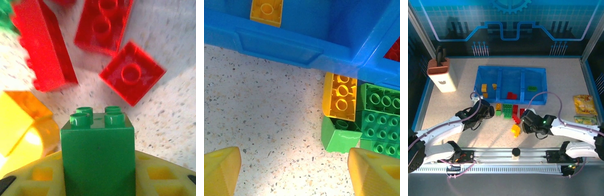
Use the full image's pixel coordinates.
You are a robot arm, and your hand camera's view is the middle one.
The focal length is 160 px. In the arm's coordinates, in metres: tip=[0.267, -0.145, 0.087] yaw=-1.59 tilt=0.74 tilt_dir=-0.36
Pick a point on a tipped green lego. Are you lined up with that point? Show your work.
Tipped green lego: at (340, 136)
Spot straight below the gripper: (272, 145)
Gap right in the image ≈ 0.063 m
Gap up in the image ≈ 0.009 m
Image right, in the arm's axes = (cos(yaw), sin(yaw)) = (cos(-1.59), sin(-1.59)) = (-0.019, -1.000)
Image up, in the arm's axes = (-sin(yaw), cos(yaw)) = (1.000, -0.019)
Move = gap right · image right + gap up · image up = 0.063 · (-0.019, -1.000) + 0.009 · (1.000, -0.019) = (0.008, -0.063) m
Goal = tip + move = (0.267, -0.145) + (0.008, -0.063) = (0.275, -0.208) m
Distance to move = √(0.008² + (-0.063)²) = 0.064 m
Lined up (within 0.02 m)? 0.064 ≥ 0.02, so no
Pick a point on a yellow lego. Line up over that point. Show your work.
Yellow lego: at (340, 96)
Spot straight below the gripper: (272, 145)
Gap right in the image ≈ 0.068 m
Gap up in the image ≈ 0.052 m
Image right, in the arm's axes = (cos(yaw), sin(yaw)) = (cos(-1.59), sin(-1.59)) = (-0.019, -1.000)
Image up, in the arm's axes = (-sin(yaw), cos(yaw)) = (1.000, -0.019)
Move = gap right · image right + gap up · image up = 0.068 · (-0.019, -1.000) + 0.052 · (1.000, -0.019) = (0.051, -0.069) m
Goal = tip + move = (0.267, -0.145) + (0.051, -0.069) = (0.318, -0.214) m
Distance to move = √(0.051² + (-0.069)²) = 0.086 m
Already lined up (within 0.02 m)? 0.086 ≥ 0.02, so no
